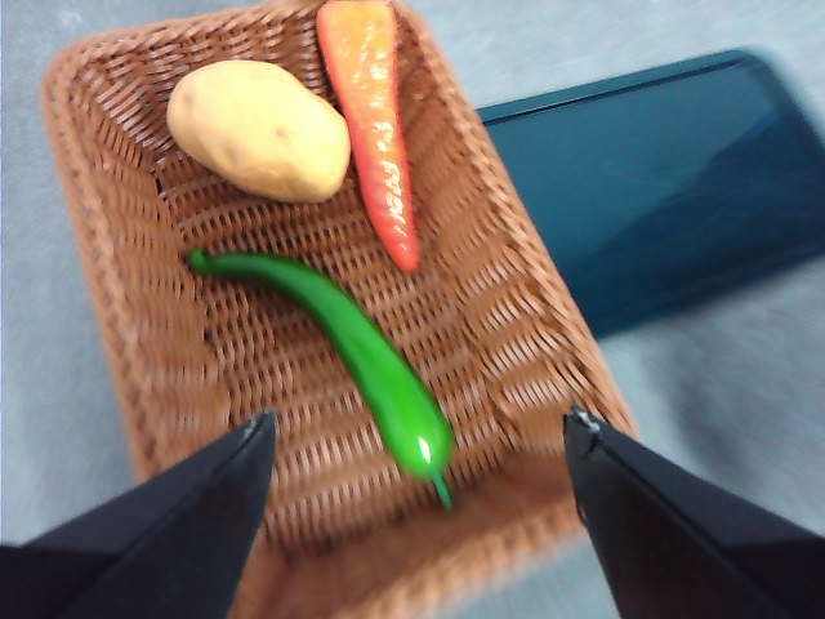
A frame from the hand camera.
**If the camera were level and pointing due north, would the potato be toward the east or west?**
West

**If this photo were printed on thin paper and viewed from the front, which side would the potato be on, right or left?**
Left

